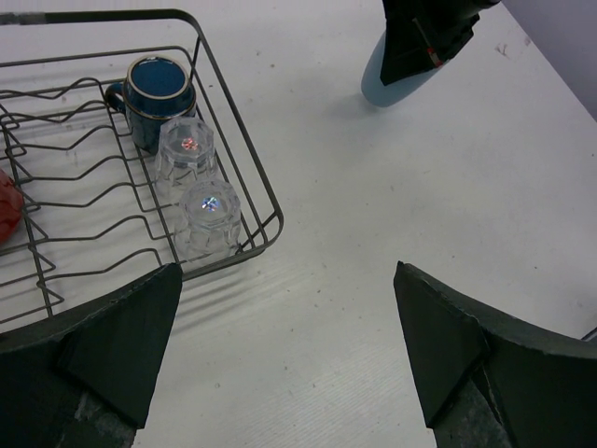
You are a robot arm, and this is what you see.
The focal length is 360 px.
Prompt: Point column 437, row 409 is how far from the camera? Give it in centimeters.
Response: 10.1 centimeters

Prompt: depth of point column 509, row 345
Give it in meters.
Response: 0.067 meters

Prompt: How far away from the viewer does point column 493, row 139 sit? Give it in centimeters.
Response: 55.4 centimeters

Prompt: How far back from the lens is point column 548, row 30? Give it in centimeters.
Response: 70.7 centimeters

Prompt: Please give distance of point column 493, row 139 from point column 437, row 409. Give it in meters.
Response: 0.552 meters

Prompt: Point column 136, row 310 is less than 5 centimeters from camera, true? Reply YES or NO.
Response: NO

